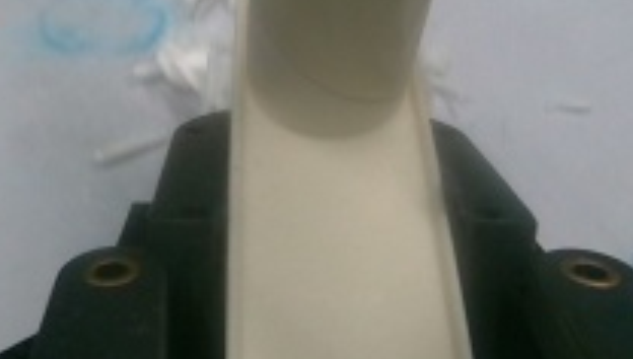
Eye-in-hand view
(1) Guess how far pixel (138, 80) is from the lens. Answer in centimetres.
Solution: 23.3
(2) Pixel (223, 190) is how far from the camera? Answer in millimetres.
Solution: 87
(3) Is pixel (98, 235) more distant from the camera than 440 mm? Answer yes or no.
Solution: No
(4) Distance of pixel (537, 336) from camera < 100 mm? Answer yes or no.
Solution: Yes
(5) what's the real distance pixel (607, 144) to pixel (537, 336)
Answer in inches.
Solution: 7.8
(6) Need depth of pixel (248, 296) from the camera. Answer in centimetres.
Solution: 7.9
